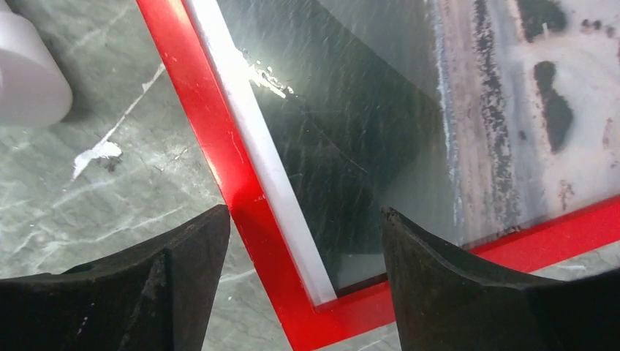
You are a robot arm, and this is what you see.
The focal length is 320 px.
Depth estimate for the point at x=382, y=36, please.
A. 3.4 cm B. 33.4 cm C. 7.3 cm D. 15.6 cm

D.

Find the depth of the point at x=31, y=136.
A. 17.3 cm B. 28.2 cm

A.

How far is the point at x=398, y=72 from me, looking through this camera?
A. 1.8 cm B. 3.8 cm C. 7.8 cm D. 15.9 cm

D.

